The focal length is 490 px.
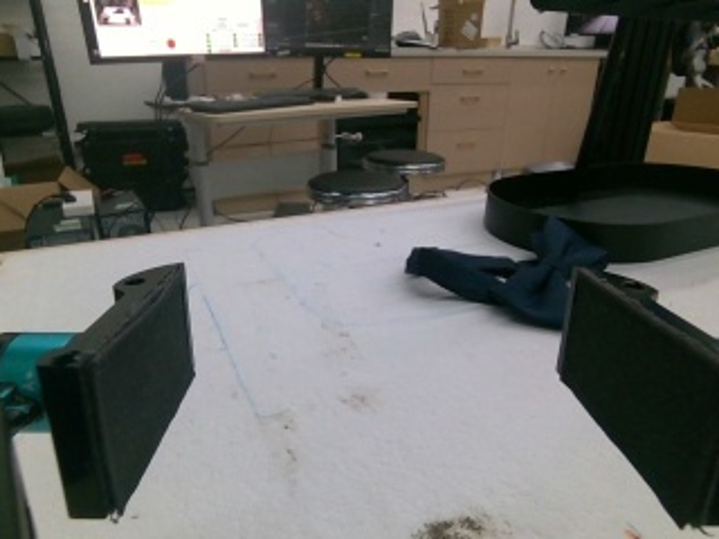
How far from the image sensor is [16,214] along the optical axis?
1934 millimetres

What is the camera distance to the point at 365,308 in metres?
0.291

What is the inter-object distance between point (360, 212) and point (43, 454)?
0.341 meters

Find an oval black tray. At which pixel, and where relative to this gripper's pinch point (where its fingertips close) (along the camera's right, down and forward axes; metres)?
(641, 207), offset (0.277, -0.069, 0.388)

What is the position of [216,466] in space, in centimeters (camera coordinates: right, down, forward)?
(-5.2, 7.1, 17.4)

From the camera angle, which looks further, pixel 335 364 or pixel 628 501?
pixel 335 364

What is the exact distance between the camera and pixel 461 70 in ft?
9.427

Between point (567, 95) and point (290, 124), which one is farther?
point (567, 95)

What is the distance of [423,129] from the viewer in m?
2.885

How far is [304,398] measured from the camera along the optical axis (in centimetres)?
21.1

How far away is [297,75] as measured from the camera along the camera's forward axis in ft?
8.202

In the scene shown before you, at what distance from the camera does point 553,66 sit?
3185 millimetres

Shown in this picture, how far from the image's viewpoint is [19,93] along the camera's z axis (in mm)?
2519

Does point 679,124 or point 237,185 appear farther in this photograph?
point 679,124

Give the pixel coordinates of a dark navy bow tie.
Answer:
(513, 275)

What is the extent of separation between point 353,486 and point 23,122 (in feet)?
9.424

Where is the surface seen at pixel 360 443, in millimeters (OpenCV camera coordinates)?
(0, 67, 187)

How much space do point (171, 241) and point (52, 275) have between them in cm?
9.3

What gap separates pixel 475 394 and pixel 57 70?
307.0 centimetres
